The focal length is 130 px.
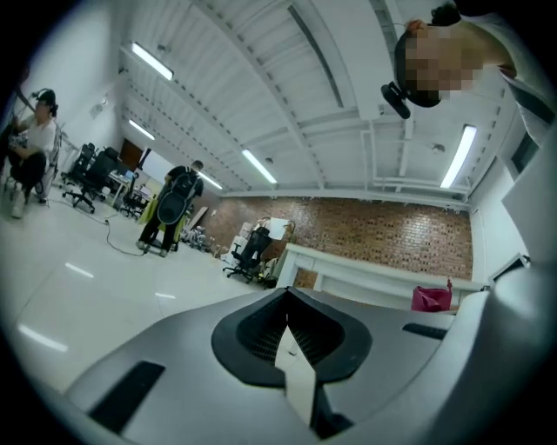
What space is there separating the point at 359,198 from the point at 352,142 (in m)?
1.265

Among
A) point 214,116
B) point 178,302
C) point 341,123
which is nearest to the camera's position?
point 178,302

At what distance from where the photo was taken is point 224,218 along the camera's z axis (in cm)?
531.7

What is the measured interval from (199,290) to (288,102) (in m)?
3.009

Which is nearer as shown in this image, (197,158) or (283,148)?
(283,148)

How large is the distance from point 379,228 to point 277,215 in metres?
2.595

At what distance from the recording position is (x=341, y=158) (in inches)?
96.60

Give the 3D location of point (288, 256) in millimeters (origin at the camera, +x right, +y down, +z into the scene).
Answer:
(21, 151, 569)

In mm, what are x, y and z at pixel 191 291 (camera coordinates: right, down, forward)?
(-997, 751, 1163)

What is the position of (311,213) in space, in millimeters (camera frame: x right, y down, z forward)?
(688, -237, 3243)

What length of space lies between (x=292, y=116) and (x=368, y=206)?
7.696 feet

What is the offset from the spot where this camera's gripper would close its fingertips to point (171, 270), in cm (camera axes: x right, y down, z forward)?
(-148.3, 58.2, 126.1)

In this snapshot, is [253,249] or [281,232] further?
[281,232]

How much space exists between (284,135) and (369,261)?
298.9cm

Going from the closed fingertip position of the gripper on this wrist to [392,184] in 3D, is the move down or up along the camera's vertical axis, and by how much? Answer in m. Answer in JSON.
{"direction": "up", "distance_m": 0.801}

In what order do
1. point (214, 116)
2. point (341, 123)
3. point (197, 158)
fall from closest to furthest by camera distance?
point (341, 123) → point (214, 116) → point (197, 158)

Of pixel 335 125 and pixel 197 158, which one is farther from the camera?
pixel 197 158

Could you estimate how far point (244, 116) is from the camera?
219.1cm

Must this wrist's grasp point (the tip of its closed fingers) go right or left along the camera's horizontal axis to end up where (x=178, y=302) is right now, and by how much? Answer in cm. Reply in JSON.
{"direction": "left", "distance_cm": 90.5}

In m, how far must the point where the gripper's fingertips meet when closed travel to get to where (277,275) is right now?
2.432

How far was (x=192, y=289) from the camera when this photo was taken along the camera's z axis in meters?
1.211

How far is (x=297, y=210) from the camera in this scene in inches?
137.61

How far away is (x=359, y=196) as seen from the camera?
273.1 cm

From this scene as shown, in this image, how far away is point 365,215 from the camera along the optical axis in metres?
2.499

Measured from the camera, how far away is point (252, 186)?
203.86 inches

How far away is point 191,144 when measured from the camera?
3531mm

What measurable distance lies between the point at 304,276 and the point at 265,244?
1.073 metres
